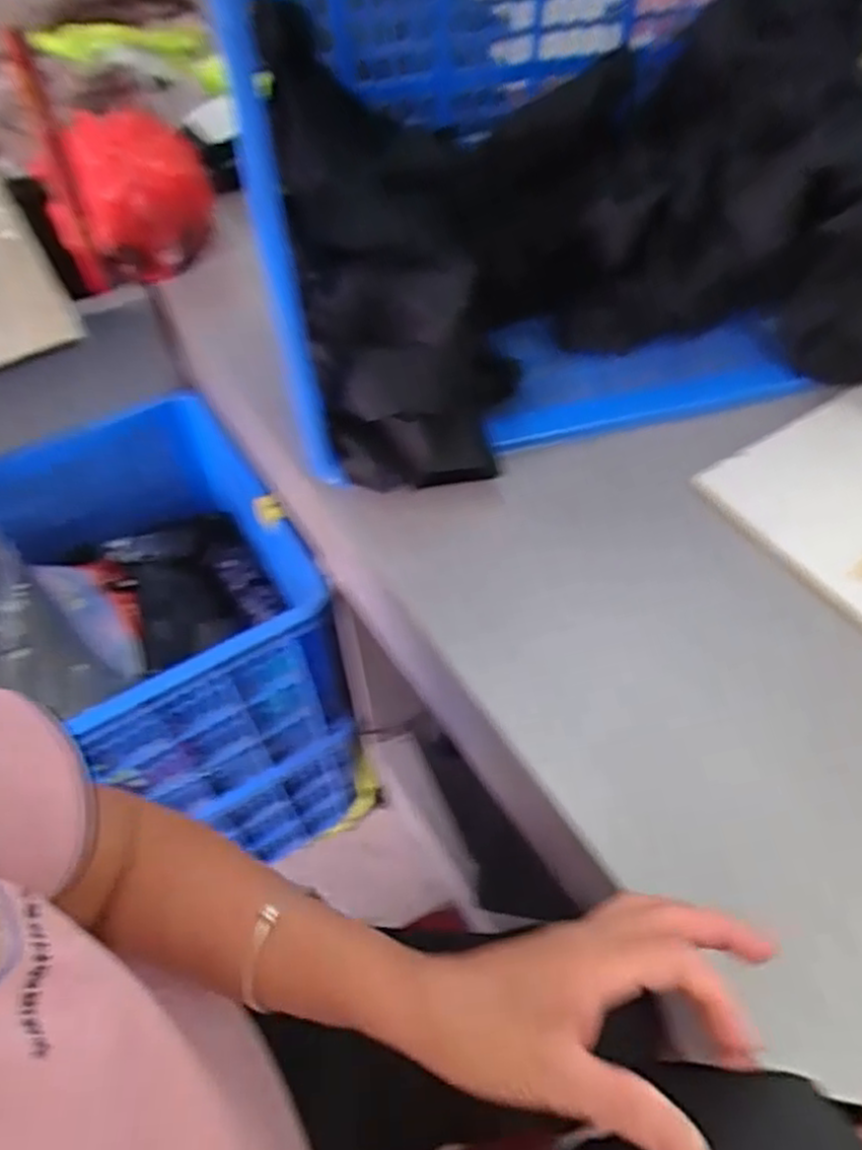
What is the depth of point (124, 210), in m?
0.81
